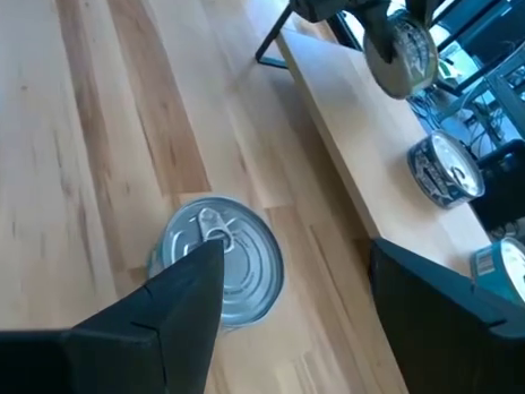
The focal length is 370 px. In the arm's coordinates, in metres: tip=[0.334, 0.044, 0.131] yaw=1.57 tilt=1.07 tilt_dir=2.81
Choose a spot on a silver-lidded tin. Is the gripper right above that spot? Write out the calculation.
Silver-lidded tin: at (250, 266)
Where the gripper would land: (155, 347)
Gap right in the picture ≈ 0.046 m
Gap up in the picture ≈ 0.050 m
Picture right, in the arm's axes = (cos(yaw), sin(yaw)) = (cos(1.57), sin(1.57)) = (0.001, 1.000)
Picture up, in the arm's axes = (-sin(yaw), cos(yaw)) = (-1.000, 0.001)
Move = gap right × picture right + gap up × picture up = 0.046 × (0.001, 1.000) + 0.050 × (-1.000, 0.001) = (-0.050, 0.046) m
Target = tip + move = (0.334, 0.044) + (-0.050, 0.046) = (0.284, 0.090) m
Distance to move = √((-0.050)² + 0.046²) = 0.068 m
Lined up (within 0.02 m)? 0.068 ≥ 0.02, so no
